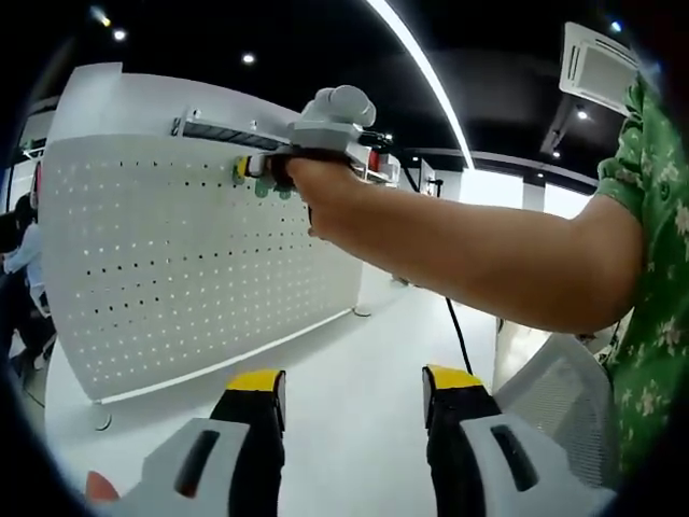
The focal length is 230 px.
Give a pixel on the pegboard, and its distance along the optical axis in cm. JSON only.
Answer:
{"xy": [162, 280], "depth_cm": 23.3}

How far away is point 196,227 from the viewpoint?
0.26 m

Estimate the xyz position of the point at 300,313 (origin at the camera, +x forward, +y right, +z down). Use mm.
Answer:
(491, -110, 111)

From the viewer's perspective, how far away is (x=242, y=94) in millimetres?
2112

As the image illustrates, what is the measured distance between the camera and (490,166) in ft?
14.78

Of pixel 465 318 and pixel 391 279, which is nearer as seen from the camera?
pixel 465 318

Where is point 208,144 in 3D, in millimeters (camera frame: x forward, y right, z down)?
(241, -199, -166)

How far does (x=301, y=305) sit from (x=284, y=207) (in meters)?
0.22

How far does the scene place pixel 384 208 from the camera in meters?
0.17

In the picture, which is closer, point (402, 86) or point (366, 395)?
point (366, 395)

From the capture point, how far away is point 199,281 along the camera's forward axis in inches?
11.20

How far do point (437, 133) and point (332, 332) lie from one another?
4810 mm

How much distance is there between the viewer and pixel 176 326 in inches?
10.12

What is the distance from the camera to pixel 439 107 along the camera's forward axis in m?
2.85

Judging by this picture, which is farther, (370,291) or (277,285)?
(370,291)

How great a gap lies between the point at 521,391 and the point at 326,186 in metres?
0.42

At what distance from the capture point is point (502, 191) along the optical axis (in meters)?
4.50

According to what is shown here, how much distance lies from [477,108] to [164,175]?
4034 millimetres
